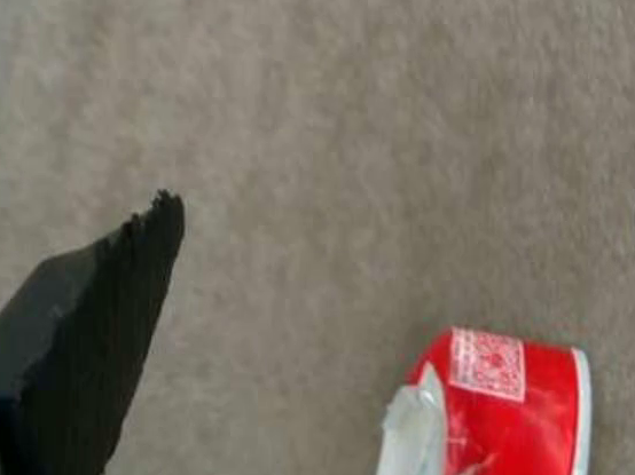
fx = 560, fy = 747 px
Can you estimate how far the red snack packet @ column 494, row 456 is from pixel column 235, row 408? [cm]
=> 15.1
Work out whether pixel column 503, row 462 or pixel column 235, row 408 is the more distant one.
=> pixel column 235, row 408
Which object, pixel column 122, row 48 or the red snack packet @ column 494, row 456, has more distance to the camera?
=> pixel column 122, row 48
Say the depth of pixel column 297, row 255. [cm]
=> 34.6
